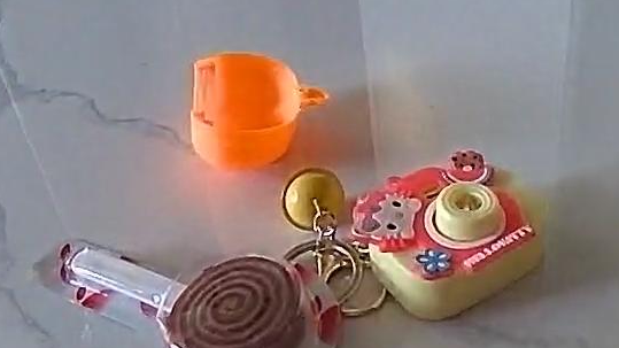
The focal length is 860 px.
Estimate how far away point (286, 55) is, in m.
0.405
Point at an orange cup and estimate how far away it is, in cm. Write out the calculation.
Position in the image: (244, 100)
Opposite edges: (256, 167), (261, 56)
Size in pixels = sqrt((261 - 256)**2 + (167 - 56)**2) = 111 px
Real size ~ 4.5 cm
Depth = focal length * real size / size in pixels = 860 * 4.5 / 111 = 34.9 cm
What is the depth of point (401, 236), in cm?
28.1
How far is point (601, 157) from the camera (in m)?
0.337
